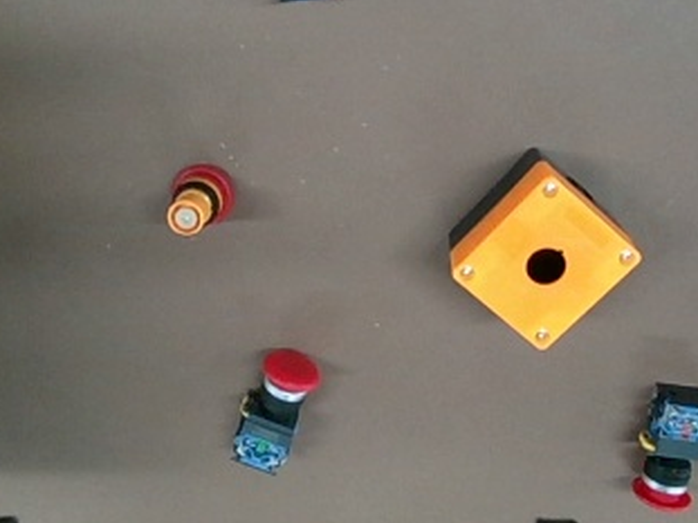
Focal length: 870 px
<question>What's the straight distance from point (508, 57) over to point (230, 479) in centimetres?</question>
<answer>34 cm.</answer>
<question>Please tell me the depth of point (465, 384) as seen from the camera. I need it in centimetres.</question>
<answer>58 cm.</answer>
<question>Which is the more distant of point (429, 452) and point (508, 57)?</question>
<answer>Point (429, 452).</answer>
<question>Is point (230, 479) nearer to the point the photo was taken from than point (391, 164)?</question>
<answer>No.</answer>
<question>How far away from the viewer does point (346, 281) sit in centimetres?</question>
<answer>55 cm.</answer>
